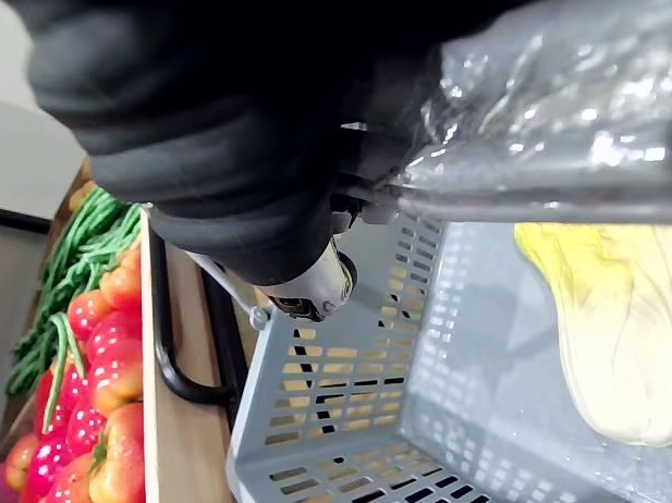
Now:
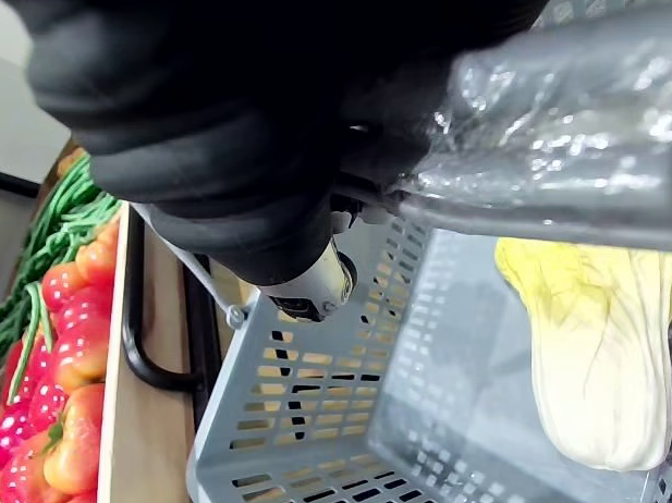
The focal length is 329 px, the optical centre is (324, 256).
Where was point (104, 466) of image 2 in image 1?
[150, 479]
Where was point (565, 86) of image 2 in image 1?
moved
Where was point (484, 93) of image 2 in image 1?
moved
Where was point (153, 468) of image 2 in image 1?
[196, 480]
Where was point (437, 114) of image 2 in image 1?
moved
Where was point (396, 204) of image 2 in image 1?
on the gripper
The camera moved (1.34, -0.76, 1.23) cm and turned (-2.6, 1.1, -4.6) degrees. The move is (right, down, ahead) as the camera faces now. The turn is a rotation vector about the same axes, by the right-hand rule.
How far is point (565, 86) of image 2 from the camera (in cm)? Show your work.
In image 1: it moved, so can't triangulate
Depth by eye ≈ 4.6 cm
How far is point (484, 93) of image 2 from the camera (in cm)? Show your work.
In image 1: it moved, so can't triangulate
Depth by eye ≈ 5.3 cm
